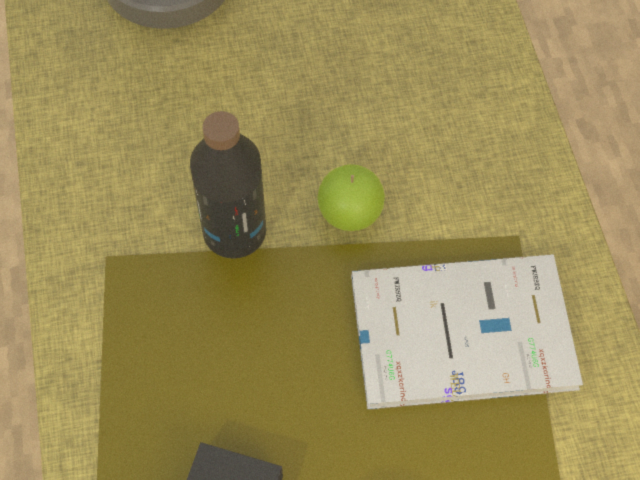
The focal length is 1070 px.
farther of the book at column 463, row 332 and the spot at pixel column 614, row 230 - The spot at pixel column 614, row 230.
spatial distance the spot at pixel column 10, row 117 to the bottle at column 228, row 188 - 1197 millimetres.
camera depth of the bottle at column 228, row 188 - 908 millimetres.
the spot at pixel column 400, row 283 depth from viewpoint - 990 millimetres.
